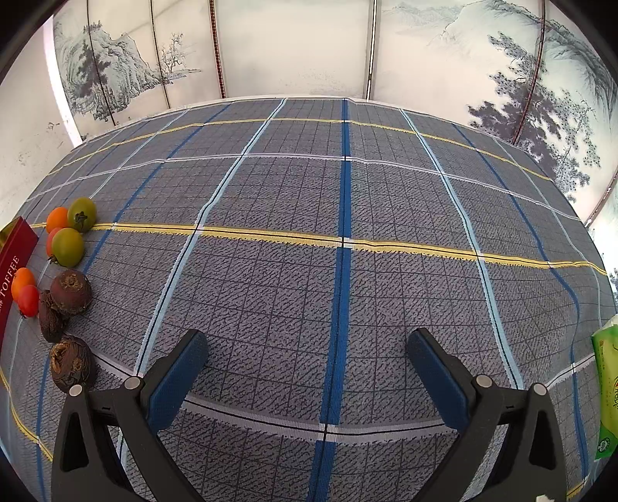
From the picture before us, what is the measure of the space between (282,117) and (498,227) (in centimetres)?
30.3

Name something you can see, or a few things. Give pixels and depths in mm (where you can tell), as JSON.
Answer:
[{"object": "painted screen", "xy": [294, 50]}, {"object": "plaid tablecloth", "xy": [348, 270], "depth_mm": 141}]

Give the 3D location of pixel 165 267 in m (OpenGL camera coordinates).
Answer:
(-0.097, -0.003, -0.143)

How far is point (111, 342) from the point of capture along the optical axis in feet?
0.354

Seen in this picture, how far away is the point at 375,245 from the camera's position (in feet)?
0.500

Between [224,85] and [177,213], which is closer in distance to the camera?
[177,213]

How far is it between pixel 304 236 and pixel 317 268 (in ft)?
0.089

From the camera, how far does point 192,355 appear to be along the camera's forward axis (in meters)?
0.091

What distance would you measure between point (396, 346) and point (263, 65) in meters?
0.846

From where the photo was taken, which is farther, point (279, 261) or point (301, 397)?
point (279, 261)

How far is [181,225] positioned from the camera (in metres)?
0.166

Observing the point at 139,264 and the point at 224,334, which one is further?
the point at 139,264

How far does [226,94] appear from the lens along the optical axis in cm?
66.6

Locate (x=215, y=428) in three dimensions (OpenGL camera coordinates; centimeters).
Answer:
(-4.4, -8.0, -8.7)

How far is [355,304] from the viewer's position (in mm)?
128

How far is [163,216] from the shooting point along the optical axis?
172mm

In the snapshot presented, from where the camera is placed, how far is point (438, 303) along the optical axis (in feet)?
0.414

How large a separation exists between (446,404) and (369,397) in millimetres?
41
